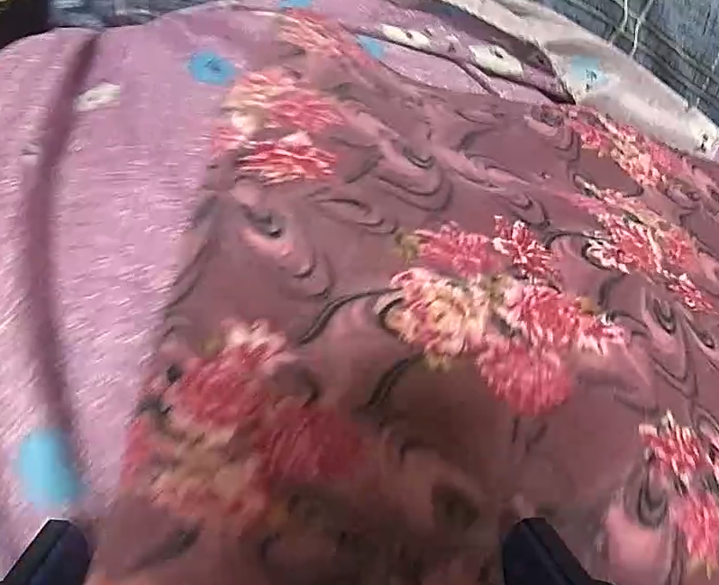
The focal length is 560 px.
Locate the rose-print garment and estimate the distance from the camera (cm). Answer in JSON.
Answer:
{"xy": [502, 341], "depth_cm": 13.5}

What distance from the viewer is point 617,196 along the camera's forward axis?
0.205 metres

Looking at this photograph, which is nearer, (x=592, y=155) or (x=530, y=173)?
(x=530, y=173)

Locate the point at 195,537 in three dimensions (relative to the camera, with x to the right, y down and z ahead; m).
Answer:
(-0.033, 0.049, 0.100)

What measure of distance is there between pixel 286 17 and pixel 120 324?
14.7cm

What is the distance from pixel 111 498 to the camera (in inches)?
4.06

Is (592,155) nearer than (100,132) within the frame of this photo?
No

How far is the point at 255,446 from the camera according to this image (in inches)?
4.57

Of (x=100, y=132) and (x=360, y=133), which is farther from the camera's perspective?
(x=100, y=132)

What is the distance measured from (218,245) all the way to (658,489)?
129 mm

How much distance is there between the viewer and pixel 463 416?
125 millimetres

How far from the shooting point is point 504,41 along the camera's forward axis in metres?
0.256

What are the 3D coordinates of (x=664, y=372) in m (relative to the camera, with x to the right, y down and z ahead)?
(0.088, 0.020, 0.142)

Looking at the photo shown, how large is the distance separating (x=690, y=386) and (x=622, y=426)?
38mm

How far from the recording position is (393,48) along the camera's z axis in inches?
9.93

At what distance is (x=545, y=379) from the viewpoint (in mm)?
131

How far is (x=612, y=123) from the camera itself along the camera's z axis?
0.235m

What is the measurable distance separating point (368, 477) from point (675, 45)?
0.319 metres
